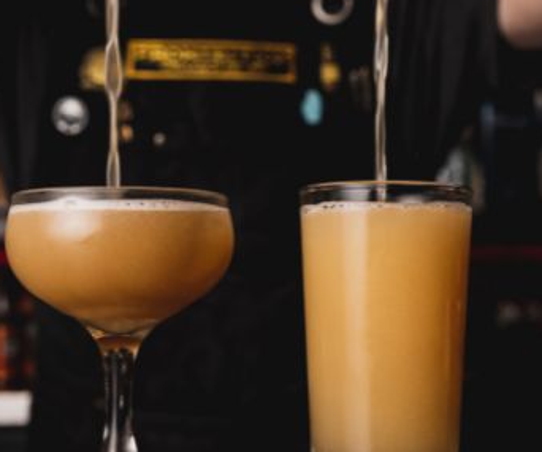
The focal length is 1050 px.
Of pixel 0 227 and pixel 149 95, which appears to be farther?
pixel 0 227

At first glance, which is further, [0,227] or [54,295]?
[0,227]

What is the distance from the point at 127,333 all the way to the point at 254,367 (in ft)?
2.54

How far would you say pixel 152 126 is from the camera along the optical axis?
5.81 feet

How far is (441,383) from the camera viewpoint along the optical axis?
0.90m

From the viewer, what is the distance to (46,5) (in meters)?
1.88

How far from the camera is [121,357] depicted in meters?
0.99

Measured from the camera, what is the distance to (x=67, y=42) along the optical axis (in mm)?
1853

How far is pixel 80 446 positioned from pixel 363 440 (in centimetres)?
100

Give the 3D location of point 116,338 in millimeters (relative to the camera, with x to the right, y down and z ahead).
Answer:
(-144, 104, 983)

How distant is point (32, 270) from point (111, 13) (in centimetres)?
34

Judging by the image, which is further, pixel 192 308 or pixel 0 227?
pixel 0 227

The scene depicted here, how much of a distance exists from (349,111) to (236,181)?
0.24 m

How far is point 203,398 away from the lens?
1706mm

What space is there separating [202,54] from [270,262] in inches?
14.7

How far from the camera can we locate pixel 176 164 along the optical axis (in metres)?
1.78

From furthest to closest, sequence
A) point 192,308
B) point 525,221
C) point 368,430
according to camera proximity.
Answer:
point 525,221
point 192,308
point 368,430

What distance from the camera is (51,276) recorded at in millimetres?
927

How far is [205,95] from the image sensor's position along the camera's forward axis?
178 centimetres

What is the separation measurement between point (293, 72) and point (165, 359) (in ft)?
1.76

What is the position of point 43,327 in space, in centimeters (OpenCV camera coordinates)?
(-40, 18, 183)

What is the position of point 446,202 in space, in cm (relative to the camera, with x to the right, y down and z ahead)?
(15, -2, 89)

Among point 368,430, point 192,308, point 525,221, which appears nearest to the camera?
point 368,430
